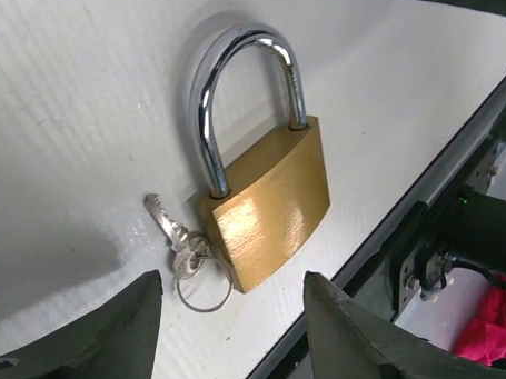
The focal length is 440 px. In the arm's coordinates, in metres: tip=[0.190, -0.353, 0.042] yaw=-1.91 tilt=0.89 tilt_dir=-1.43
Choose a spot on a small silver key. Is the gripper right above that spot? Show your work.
Small silver key: at (166, 223)
Where the gripper would land: (179, 251)
Error right in the image ≈ -0.004 m
Error up in the image ≈ 0.012 m
Image right, in the arm's axes = (cos(yaw), sin(yaw)) = (cos(-1.91), sin(-1.91)) = (-0.333, -0.943)
Image up, in the arm's axes = (-sin(yaw), cos(yaw)) = (0.943, -0.333)
Move = error right × image right + error up × image up = -0.004 × (-0.333, -0.943) + 0.012 × (0.943, -0.333) = (0.013, 0.000) m
New position = tip + move = (0.190, -0.353) + (0.013, 0.000) = (0.203, -0.353) m
Length of the move = √(0.013² + 0.000²) = 0.013 m
Lined up (within 0.02 m)? 0.013 < 0.02, so yes
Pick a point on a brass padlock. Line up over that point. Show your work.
Brass padlock: at (268, 203)
Where the gripper would land: (179, 251)
Error right in the image ≈ 0.034 m
Error up in the image ≈ 0.011 m
Image right, in the arm's axes = (cos(yaw), sin(yaw)) = (cos(-1.91), sin(-1.91)) = (-0.333, -0.943)
Image up, in the arm's axes = (-sin(yaw), cos(yaw)) = (0.943, -0.333)
Move = error right × image right + error up × image up = 0.034 × (-0.333, -0.943) + 0.011 × (0.943, -0.333) = (-0.001, -0.036) m
New position = tip + move = (0.190, -0.353) + (-0.001, -0.036) = (0.189, -0.389) m
Length of the move = √((-0.001)² + (-0.036)²) = 0.036 m
Lined up already (within 0.02 m)? 0.036 ≥ 0.02, so no
